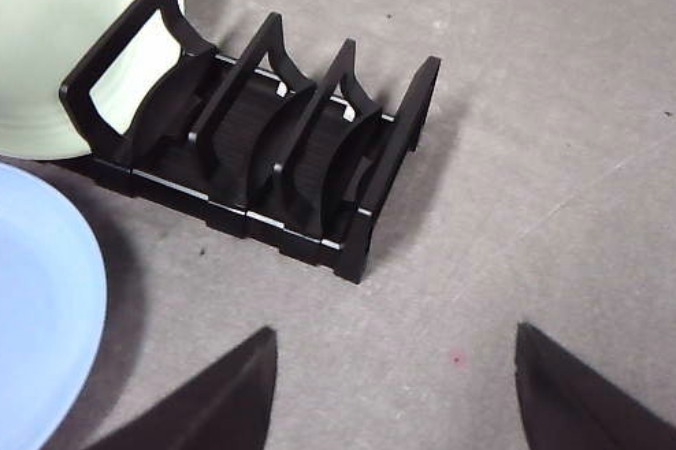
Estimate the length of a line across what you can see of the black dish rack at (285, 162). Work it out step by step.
Physical size ≈ 17.2 cm
Edges: (89, 52), (396, 170)
Size in pixels = sqrt((396 - 89)^2 + (170 - 52)^2) = 329 px
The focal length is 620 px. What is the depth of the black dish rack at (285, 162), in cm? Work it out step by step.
Distance = focal length * physical size / size in pixels = 620 * 17.2 / 329 = 32.4 cm
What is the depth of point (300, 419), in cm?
31.9
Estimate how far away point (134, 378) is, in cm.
31.9
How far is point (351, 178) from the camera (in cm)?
37.8
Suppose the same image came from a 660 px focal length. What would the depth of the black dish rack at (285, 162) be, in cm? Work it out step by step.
Distance = focal length * physical size / size in pixels = 660 * 17.2 / 329 = 34.5 cm
